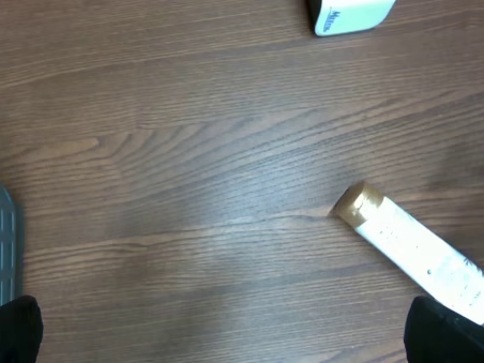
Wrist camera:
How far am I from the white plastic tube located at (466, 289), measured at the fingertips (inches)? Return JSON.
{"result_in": 14.4}
